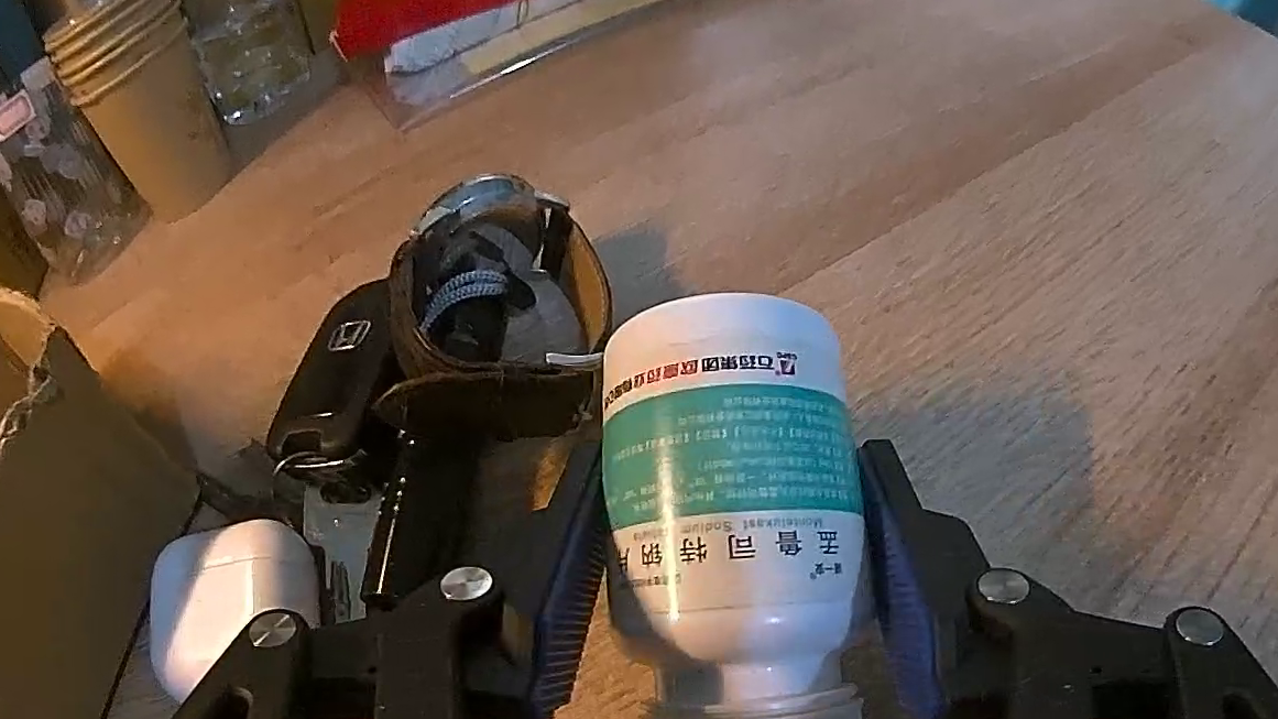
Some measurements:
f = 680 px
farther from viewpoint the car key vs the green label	the car key
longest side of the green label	40 millimeters
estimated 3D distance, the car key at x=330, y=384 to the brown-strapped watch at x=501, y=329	49 millimeters
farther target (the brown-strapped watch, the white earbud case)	the brown-strapped watch
